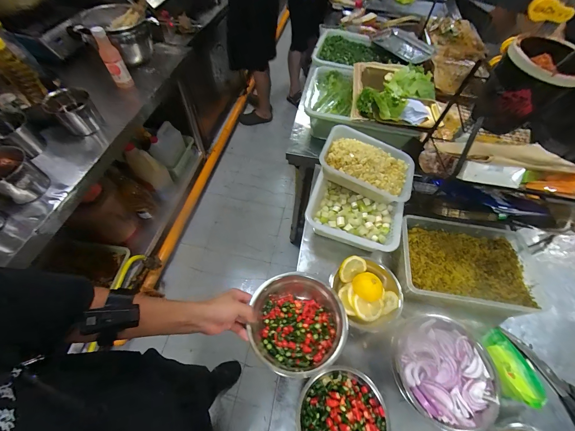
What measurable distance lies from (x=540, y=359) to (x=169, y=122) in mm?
1640

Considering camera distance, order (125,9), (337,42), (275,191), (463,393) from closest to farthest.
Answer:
(463,393) < (125,9) < (337,42) < (275,191)

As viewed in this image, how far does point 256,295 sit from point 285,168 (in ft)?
4.547

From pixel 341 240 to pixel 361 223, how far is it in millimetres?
74

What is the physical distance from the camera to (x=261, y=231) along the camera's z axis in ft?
5.358

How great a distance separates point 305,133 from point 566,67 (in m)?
0.654

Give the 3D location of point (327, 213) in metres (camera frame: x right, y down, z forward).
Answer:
(0.109, -0.004, 0.679)

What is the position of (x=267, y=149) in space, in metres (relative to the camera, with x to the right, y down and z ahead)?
(-0.151, -0.495, 1.890)

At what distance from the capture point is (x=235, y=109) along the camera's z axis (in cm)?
196.5

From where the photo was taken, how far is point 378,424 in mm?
444

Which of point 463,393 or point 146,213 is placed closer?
point 463,393

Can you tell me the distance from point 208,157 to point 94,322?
4.943ft

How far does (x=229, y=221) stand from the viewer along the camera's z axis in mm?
1661

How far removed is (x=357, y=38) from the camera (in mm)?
1090

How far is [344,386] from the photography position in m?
0.481

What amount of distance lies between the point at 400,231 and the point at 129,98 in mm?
1147

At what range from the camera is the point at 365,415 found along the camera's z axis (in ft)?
1.461

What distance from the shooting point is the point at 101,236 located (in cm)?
109.9

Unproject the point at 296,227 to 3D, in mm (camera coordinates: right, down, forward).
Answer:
(52, 68, 1422)

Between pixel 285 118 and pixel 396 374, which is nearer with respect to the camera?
pixel 396 374

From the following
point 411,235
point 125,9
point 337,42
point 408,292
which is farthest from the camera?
point 337,42

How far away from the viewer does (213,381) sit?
3.553 ft

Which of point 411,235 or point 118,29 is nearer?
point 411,235
